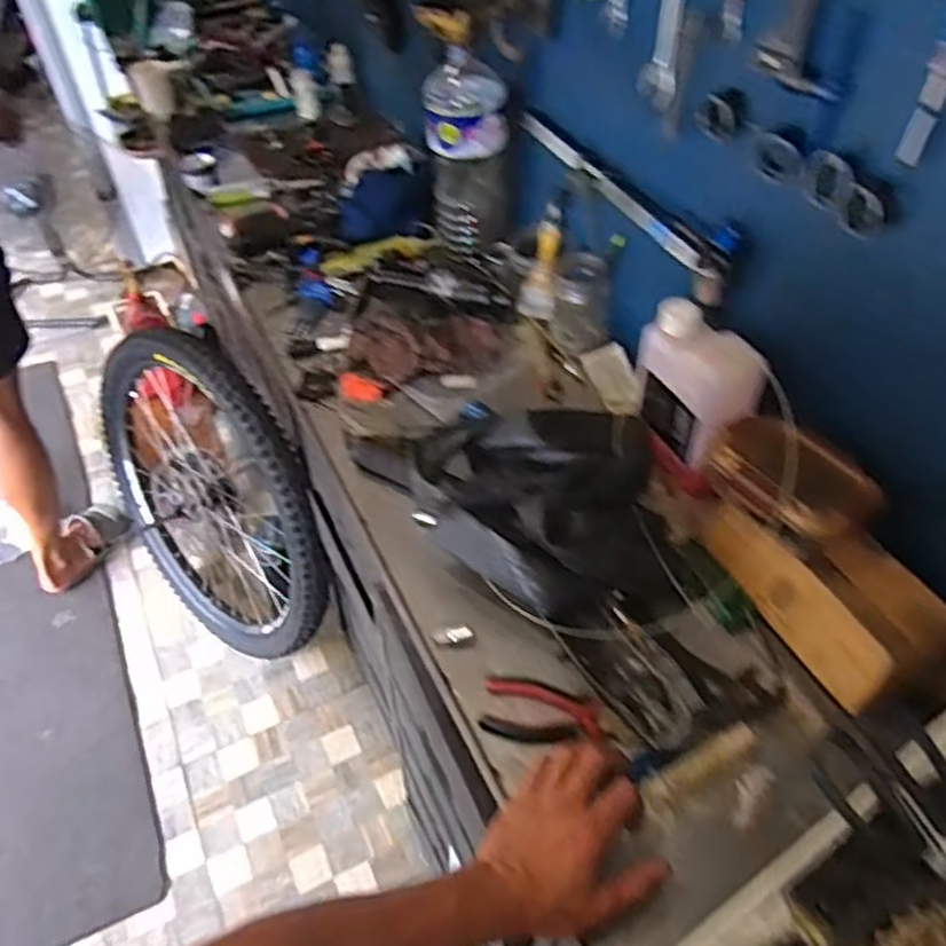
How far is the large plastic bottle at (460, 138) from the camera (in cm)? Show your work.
Opposite edges: (463, 45), (470, 257)
Physical size ~ 30.0 cm
Size in the image = sqrt((470 - 463)**2 + (257 - 45)**2) = 212 px
Focal length ~ 770 px
Distance from the camera = focal length * physical size / size in the image = 770 * 30.0 / 212 = 109.0 cm
